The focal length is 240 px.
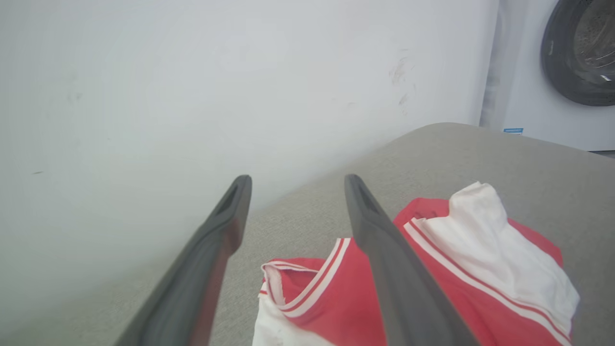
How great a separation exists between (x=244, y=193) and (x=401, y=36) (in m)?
0.736

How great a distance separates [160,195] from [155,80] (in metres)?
0.221

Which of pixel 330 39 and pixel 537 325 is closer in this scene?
pixel 537 325

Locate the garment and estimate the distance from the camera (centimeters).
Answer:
(336,297), 21.5 centimeters

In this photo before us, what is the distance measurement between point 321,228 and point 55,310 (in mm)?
389

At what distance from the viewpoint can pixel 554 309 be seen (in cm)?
17.4

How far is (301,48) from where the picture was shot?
0.520 m

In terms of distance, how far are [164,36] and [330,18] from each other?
348 millimetres

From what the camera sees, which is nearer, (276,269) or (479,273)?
(479,273)

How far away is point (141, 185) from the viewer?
1.459 feet

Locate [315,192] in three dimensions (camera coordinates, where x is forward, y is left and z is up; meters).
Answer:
(0.435, -0.018, -0.050)

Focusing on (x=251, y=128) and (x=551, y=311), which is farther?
(x=251, y=128)

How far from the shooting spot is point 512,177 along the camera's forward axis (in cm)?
37.5

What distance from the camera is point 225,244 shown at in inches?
2.97

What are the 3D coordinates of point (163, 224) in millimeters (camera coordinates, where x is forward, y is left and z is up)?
(485, 298, -122)

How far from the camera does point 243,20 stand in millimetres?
446

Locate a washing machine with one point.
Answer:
(581, 52)

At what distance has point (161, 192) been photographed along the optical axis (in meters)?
0.465

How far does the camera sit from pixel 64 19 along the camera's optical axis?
32.5 centimetres
